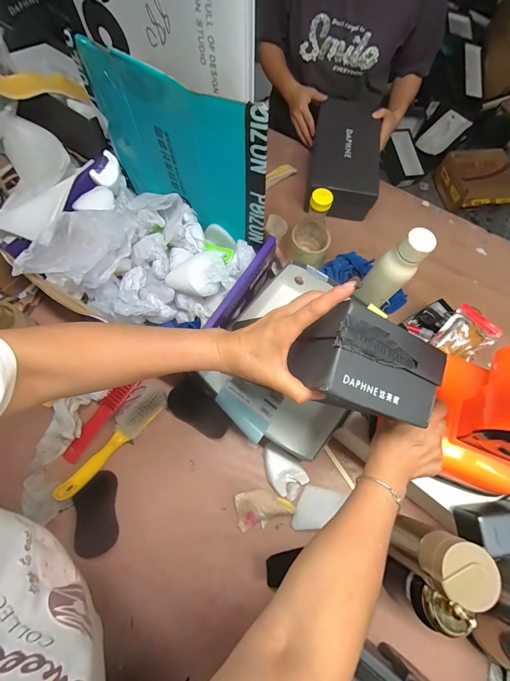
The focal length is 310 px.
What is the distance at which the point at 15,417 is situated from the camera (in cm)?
54.2

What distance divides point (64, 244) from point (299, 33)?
821 mm

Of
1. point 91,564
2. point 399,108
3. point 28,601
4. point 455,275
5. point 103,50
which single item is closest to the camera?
point 28,601

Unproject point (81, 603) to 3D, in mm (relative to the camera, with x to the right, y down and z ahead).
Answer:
(-151, 228, 265)

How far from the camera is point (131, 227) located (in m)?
0.588

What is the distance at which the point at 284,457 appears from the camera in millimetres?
565

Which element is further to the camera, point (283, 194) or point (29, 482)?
point (283, 194)

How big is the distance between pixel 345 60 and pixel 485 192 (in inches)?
49.84

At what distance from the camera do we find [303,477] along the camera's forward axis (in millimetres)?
557

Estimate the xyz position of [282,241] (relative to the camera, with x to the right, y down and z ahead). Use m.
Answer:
(0.069, -0.247, 0.759)

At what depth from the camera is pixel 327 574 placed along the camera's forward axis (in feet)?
0.918

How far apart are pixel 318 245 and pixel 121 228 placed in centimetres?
40.9

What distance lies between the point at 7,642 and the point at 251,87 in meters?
0.582

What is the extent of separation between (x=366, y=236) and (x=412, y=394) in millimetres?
591

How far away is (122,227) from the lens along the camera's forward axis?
1.873ft

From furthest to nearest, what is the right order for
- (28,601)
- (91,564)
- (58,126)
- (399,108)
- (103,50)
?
(399,108)
(58,126)
(91,564)
(103,50)
(28,601)

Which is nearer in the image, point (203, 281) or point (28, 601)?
point (28, 601)

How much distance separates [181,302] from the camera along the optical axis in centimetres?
60.4

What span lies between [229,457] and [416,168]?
1844 millimetres

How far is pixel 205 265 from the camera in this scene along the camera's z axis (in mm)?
557

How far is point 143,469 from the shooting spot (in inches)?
22.22

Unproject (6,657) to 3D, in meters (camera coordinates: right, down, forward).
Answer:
(-0.164, 0.209, 0.201)

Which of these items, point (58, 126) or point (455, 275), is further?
point (455, 275)
